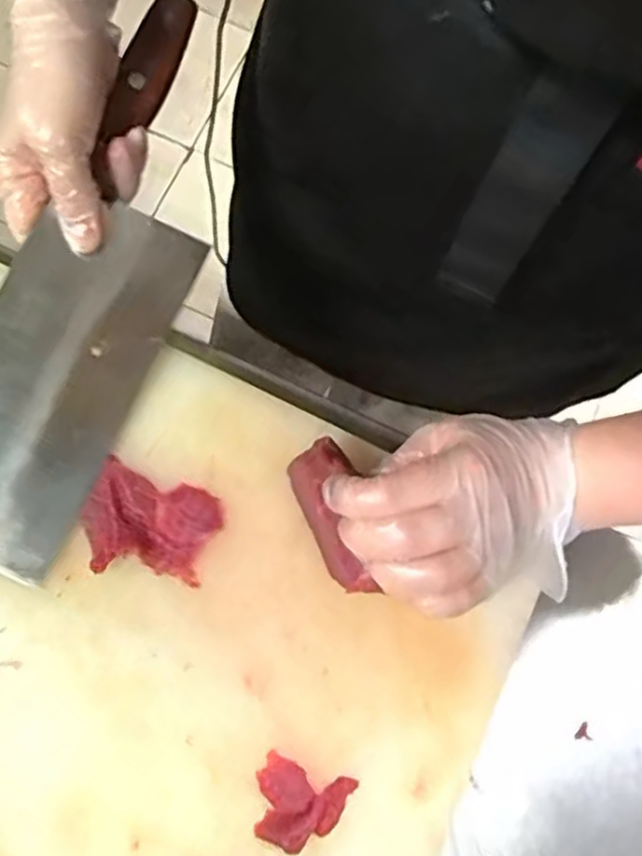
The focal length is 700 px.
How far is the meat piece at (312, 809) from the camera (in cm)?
33.1
